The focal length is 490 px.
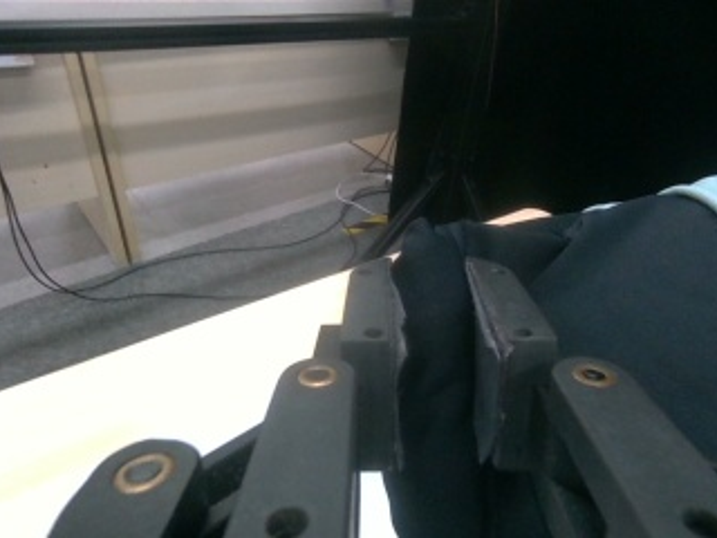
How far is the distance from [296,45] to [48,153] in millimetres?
716

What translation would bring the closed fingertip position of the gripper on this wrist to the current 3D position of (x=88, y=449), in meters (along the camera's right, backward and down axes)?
(-0.185, -0.200, 0.107)

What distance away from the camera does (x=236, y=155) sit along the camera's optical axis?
4.901 ft

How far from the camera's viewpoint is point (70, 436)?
31.9 cm

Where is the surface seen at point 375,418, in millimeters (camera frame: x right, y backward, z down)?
(3, -78, 24)

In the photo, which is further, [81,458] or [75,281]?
[75,281]

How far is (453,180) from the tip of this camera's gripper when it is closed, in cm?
141.7

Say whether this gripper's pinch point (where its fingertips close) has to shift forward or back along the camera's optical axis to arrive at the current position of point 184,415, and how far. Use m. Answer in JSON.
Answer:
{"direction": "forward", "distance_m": 0.223}

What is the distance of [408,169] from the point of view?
1435 mm

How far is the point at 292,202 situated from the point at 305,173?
0.621ft

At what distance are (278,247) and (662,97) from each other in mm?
1137

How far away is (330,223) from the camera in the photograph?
1751 millimetres

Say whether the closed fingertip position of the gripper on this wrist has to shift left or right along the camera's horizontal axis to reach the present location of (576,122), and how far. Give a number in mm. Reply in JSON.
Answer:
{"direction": "right", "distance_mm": 560}

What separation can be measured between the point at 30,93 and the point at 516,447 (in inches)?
51.39

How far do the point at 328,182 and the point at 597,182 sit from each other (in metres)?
1.054

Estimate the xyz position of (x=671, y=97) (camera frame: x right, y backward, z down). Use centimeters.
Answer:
(69.4, -103.8, -38.1)

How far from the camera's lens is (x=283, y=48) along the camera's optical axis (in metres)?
1.408

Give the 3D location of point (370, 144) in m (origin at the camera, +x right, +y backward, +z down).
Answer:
(0.055, -2.092, -0.535)

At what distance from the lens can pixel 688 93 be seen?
39.52 inches

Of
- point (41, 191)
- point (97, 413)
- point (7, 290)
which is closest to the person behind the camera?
point (97, 413)

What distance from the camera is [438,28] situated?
1179 millimetres

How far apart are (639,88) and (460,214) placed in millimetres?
605

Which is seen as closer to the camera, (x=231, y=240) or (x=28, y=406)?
(x=28, y=406)

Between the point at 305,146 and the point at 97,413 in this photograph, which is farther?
the point at 305,146

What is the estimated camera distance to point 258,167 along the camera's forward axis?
73.13 inches

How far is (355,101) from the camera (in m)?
1.681

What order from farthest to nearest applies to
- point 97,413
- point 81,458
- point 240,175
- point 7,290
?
point 240,175, point 7,290, point 97,413, point 81,458
